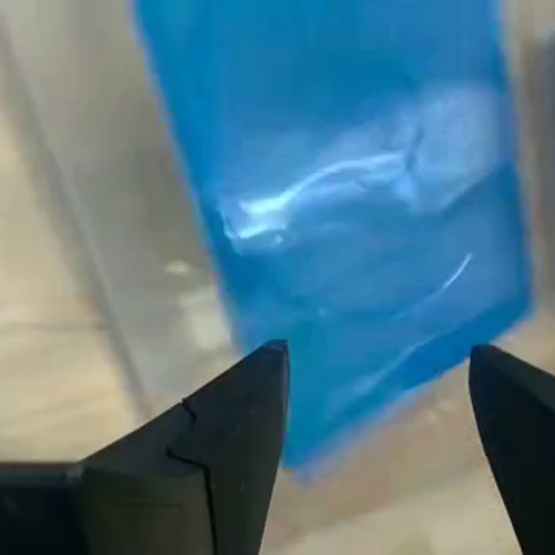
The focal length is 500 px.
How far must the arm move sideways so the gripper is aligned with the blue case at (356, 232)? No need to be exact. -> left by 6 millimeters
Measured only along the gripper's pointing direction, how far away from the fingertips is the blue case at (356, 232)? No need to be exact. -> 99 millimeters
